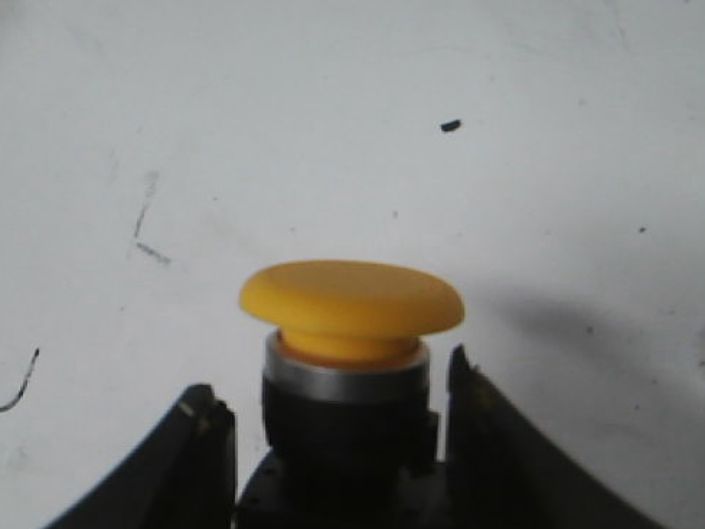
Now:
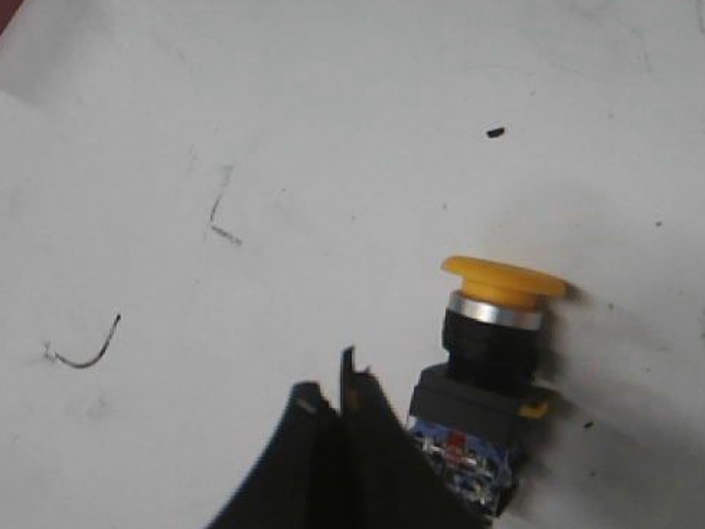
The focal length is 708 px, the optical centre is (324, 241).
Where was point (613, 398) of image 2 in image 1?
[595, 440]
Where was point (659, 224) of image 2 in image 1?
[643, 229]
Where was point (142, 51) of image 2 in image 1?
[56, 44]
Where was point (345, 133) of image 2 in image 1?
[281, 131]
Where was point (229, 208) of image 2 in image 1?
[155, 221]
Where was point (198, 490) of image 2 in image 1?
out of view
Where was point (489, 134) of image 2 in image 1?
[443, 128]
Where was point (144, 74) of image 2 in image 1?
[60, 70]
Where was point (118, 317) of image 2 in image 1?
[37, 352]
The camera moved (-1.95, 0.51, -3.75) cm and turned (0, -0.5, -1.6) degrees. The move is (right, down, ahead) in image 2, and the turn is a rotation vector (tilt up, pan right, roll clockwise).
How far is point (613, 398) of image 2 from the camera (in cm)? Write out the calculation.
In image 1: (595, 440)
Lens distortion: small
With the camera's turn undone = (595, 440) rotated by (0, 0.5, 1.6) degrees = (596, 448)
Shift in y = 448 - 398 = 50 px
Pixels from centre = 448 - 241 = 207 px
Depth = (focal length * move down - pixels from centre * move ahead) / shift = (708 * 0.51 - 207 * (-3.75)) / 50 = (361.08 - (-776.25)) / 50 = 1137.33 / 50 = 22.7 cm
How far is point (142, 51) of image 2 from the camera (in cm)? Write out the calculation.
In image 1: (56, 44)
Lens distortion: small
With the camera's turn undone = (56, 44) rotated by (0, 0.5, 1.6) degrees = (69, 37)
Shift in x = 69 - 142 = -73 px
Pixels from centre = 69 - 324 = -255 px
Depth = (focal length * move right - pixels from centre * move ahead) / shift = (708 * (-1.95) - (-255) * (-3.75)) / (-73) = (-1380.6 - 956.25) / (-73) = -2336.85 / (-73) = 32.0 cm
